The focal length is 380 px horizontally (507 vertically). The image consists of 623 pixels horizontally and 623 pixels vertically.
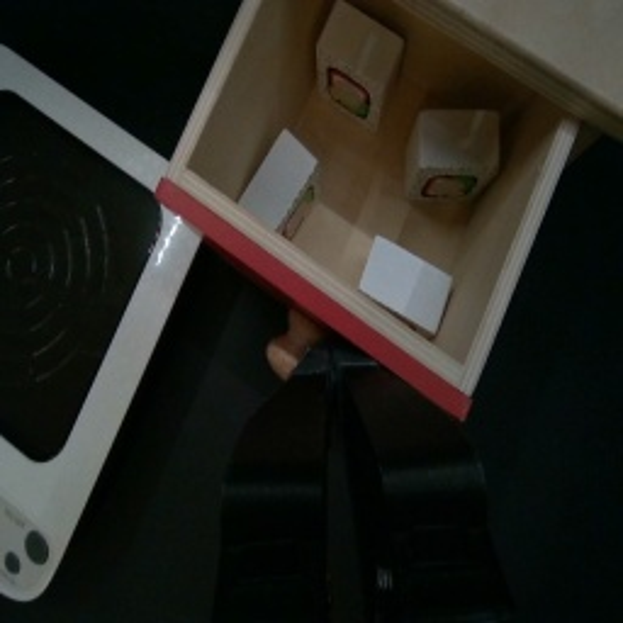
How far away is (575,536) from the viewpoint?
183mm

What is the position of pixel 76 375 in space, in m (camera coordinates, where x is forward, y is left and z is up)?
(0.171, 0.107, -0.022)

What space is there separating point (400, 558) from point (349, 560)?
0.427ft

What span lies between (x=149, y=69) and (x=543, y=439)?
25.1 centimetres

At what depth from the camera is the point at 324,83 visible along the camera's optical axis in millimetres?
190

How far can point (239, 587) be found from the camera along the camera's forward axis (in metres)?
0.07

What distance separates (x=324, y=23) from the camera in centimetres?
18.0

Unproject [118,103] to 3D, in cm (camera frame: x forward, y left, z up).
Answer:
(20.4, 10.5, 8.3)

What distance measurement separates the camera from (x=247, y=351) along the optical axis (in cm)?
19.9

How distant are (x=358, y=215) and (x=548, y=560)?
0.16m

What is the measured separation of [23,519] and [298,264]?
15.2 centimetres

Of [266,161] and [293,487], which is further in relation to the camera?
[266,161]

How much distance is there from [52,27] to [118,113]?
5.7cm

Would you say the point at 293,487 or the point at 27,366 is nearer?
the point at 293,487

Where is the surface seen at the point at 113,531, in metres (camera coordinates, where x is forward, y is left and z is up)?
(0.191, 0.101, -0.084)

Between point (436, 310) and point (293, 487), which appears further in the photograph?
point (436, 310)

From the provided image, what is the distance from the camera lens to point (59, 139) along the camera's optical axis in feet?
0.61

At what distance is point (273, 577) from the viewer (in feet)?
0.23

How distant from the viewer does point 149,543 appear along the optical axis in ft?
0.62

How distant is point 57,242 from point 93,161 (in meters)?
0.03

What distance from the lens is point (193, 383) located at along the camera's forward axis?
0.650 ft
